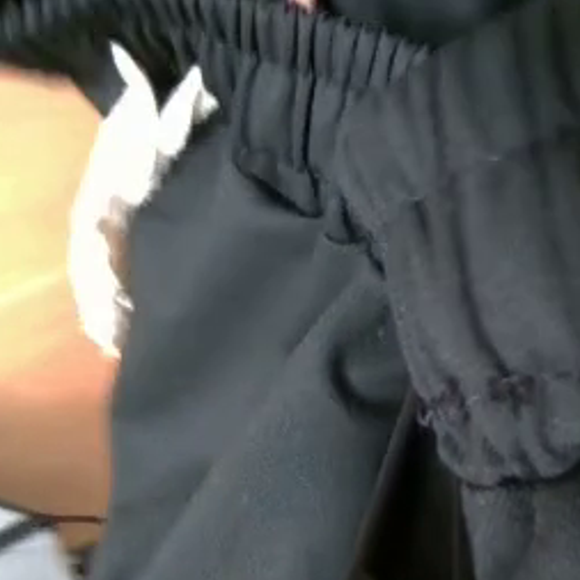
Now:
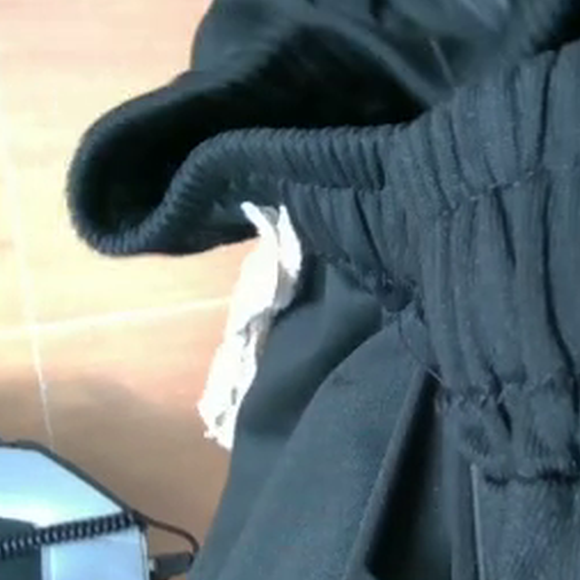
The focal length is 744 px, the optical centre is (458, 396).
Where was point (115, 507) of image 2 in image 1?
[16, 516]
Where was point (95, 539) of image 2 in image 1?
[4, 552]
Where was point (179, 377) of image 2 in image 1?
[49, 356]
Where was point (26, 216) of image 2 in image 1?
out of view
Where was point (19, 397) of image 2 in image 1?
out of view
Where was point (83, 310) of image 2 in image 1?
out of view
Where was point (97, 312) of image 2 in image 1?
out of view
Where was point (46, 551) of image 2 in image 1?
out of view
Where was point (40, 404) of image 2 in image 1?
out of view
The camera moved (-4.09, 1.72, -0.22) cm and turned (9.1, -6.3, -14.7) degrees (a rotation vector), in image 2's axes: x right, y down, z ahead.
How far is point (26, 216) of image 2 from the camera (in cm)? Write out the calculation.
Same point in image 1: out of view, so can't triangulate
Depth ≈ 111.2 cm
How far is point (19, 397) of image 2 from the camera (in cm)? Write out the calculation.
Same point in image 1: out of view, so can't triangulate
Depth ≈ 101.6 cm
